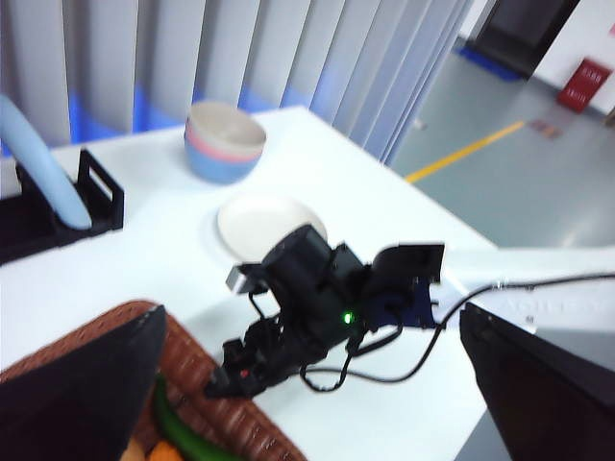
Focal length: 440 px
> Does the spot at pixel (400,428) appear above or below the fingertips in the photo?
Below
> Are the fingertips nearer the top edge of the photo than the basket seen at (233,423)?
Yes
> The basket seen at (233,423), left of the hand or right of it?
Left
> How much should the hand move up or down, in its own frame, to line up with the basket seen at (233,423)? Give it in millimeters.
286 millimeters down
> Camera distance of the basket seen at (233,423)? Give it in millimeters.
471 millimeters
